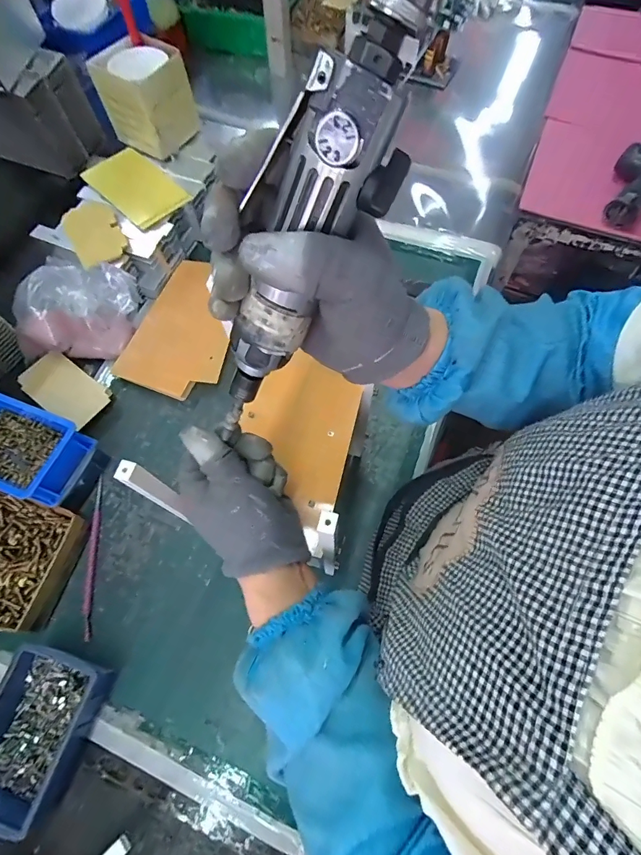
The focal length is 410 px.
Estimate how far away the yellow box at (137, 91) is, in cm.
67.8
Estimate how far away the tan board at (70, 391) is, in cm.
59.9
